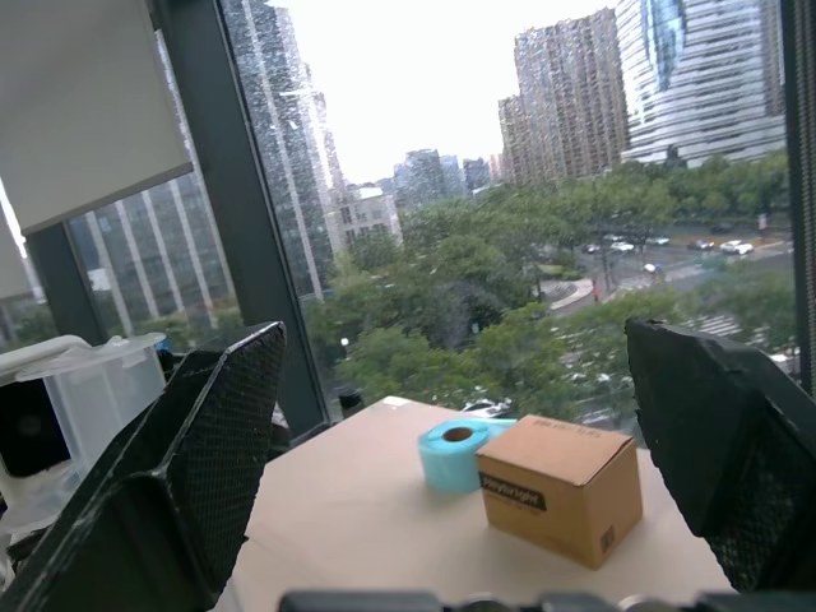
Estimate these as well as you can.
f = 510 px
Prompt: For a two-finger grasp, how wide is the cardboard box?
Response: 153 mm.

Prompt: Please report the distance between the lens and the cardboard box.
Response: 423 mm.

